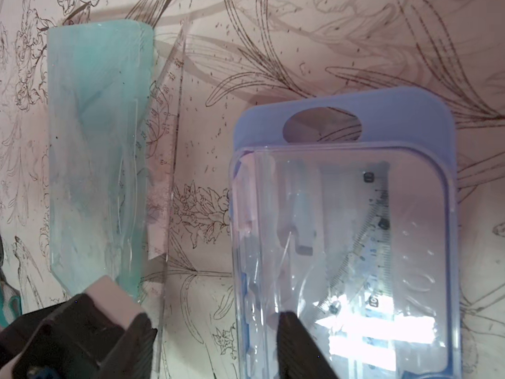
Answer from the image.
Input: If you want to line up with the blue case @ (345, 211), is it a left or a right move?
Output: right
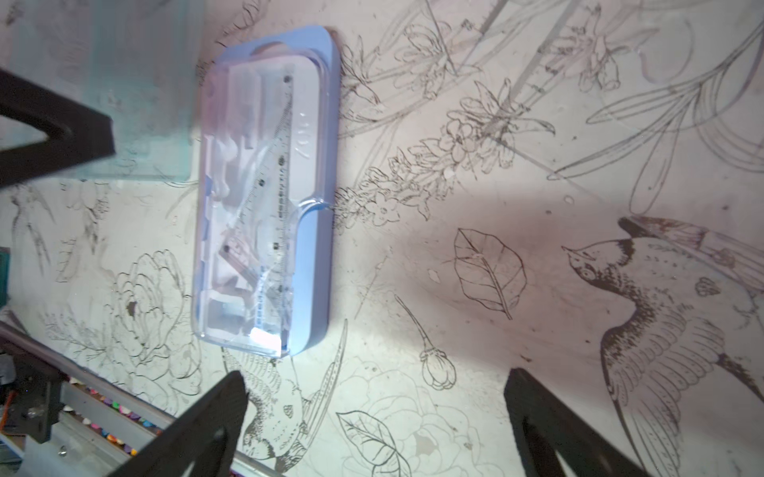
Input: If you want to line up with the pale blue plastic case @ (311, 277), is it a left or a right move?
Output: left
